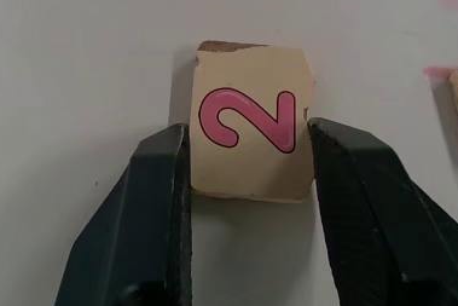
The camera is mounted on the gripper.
the tile located at [251, 90] how wide
Give it in mm.
24 mm
What's the distance to the tile located at [251, 90] from the camera position?
Options: 55 mm | 355 mm | 191 mm | 102 mm
102 mm
